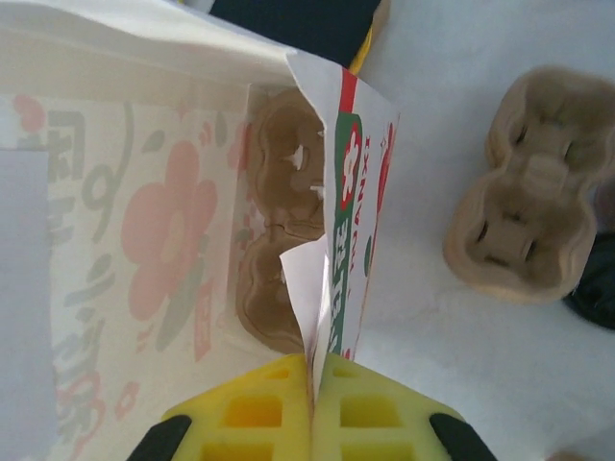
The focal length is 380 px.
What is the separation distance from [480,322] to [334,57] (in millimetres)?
331

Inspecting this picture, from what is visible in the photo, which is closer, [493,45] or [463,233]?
[463,233]

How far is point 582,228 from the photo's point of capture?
313 mm

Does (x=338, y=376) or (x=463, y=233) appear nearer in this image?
(x=338, y=376)

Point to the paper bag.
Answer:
[145,231]

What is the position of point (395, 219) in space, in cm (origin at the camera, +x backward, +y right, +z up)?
(-41.8, 10.2, 1.4)

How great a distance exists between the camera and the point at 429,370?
37.7cm

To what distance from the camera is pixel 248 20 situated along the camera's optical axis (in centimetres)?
45.9

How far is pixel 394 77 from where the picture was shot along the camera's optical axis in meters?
0.459

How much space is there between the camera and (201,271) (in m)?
0.290

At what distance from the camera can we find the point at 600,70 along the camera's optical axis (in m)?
0.424

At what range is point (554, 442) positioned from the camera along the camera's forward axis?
1.140ft

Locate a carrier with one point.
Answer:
(281, 183)

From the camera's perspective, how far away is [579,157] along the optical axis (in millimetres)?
346

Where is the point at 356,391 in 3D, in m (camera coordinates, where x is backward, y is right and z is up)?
(-0.071, 0.010, -0.030)

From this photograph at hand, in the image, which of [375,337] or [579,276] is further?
[375,337]

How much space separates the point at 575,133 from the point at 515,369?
235 millimetres

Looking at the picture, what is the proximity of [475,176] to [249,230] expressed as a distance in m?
0.263
